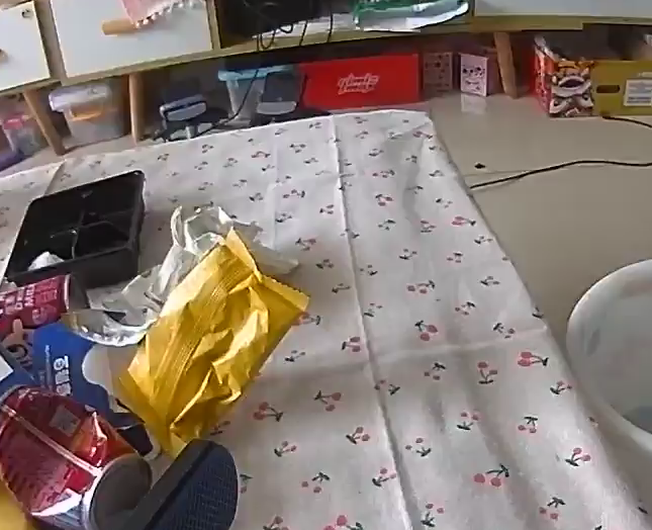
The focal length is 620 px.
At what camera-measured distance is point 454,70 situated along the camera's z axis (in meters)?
1.39

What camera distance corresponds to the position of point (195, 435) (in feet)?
1.07

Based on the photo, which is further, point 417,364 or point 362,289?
point 362,289

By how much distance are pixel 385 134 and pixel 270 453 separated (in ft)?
1.17

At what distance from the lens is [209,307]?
31.1cm

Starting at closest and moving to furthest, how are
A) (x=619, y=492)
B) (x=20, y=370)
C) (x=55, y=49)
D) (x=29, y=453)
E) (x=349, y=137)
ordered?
(x=619, y=492) → (x=29, y=453) → (x=20, y=370) → (x=349, y=137) → (x=55, y=49)

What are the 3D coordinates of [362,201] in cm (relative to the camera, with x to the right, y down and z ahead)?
(2.9, -5.0, 49.8)

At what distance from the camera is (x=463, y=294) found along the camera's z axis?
403 millimetres

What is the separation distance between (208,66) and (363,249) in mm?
1060

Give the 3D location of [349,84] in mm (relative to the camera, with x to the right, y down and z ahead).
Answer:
(41, -402, 1363)

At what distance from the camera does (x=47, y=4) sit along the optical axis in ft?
3.92

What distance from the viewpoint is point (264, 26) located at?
1.26 m

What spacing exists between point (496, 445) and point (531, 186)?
0.84 m

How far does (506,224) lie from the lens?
3.241 ft

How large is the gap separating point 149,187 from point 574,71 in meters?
0.99

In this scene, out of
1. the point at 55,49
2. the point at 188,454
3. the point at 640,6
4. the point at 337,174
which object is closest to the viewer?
the point at 188,454

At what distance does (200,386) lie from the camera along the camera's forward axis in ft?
1.06

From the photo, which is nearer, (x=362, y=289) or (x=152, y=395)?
(x=152, y=395)

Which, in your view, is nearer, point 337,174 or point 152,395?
point 152,395

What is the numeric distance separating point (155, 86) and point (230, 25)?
0.23 metres

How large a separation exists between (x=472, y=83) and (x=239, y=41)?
21.57 inches

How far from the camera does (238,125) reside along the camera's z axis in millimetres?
1335

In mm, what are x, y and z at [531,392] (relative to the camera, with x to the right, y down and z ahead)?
(113, 73, 332)
